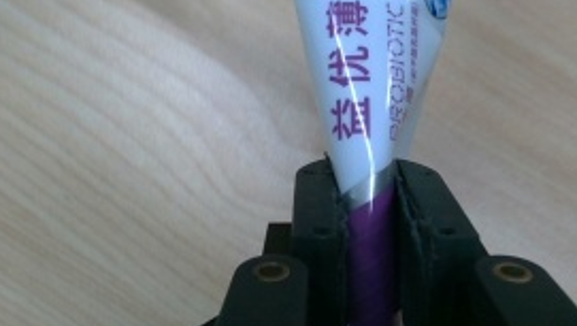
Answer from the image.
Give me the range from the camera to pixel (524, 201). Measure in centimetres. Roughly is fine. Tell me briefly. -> Roughly 16 centimetres.
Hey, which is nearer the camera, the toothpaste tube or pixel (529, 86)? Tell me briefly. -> Closer: the toothpaste tube
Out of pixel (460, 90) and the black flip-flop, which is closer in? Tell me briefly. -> I can't tell, because I don't see any black flip-flop.
